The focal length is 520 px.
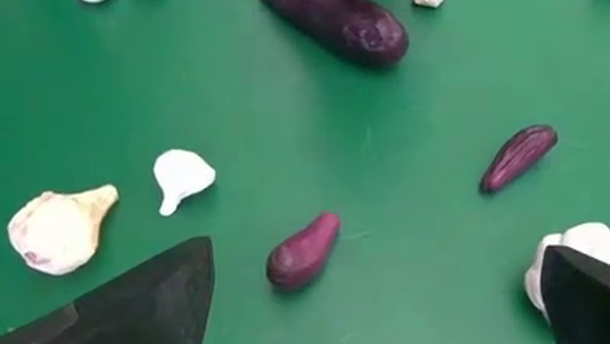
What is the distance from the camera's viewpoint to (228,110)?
14.73 inches

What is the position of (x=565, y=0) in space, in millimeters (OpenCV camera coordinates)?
(219, -143, 422)

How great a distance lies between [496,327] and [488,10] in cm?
26.7

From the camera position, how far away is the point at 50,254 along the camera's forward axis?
0.928 feet

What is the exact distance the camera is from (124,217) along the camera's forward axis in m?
0.327

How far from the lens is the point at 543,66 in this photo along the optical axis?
380mm

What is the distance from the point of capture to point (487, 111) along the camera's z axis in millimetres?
358

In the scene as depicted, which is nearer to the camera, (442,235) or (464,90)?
(442,235)

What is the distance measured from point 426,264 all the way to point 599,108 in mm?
179

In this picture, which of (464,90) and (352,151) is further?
(464,90)

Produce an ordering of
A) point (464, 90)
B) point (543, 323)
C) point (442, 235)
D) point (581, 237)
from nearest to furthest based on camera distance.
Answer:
point (581, 237) < point (543, 323) < point (442, 235) < point (464, 90)

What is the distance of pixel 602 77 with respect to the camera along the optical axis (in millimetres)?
370

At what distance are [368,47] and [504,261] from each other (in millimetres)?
172

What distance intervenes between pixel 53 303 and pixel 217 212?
0.337 ft

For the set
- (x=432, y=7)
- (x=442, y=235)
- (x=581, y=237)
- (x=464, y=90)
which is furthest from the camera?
(x=432, y=7)

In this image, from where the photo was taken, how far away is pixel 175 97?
0.385 meters

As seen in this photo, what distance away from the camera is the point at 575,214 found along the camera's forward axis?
12.11 inches

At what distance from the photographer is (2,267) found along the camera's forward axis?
0.313 m

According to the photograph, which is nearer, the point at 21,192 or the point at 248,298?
the point at 248,298

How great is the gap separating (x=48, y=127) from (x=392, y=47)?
248 mm

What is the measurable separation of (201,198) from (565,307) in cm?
26.4

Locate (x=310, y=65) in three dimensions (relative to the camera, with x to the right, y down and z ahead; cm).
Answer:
(0.5, -8.1, 39.5)

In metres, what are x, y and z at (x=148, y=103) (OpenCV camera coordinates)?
(-0.112, -0.049, 0.382)
